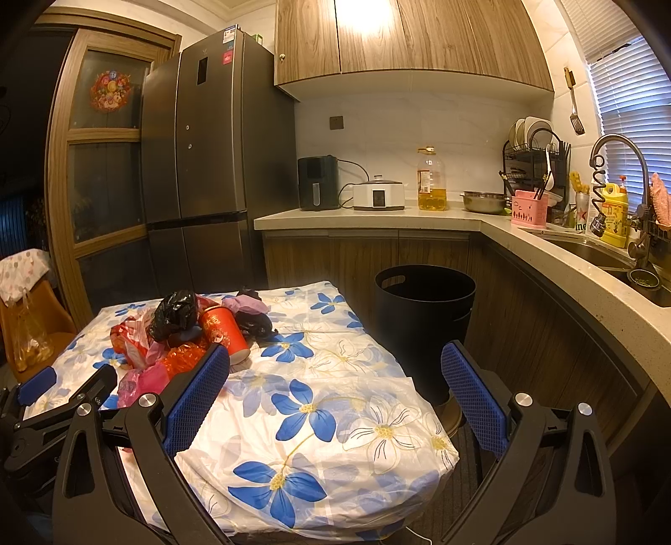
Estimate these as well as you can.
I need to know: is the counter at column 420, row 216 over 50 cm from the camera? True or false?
true

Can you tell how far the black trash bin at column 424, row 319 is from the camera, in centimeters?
43.9 cm

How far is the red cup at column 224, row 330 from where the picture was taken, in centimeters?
36.6 cm

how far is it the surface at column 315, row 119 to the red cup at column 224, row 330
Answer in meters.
1.514 m

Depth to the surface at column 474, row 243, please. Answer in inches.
36.8 in

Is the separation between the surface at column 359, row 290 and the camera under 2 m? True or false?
true

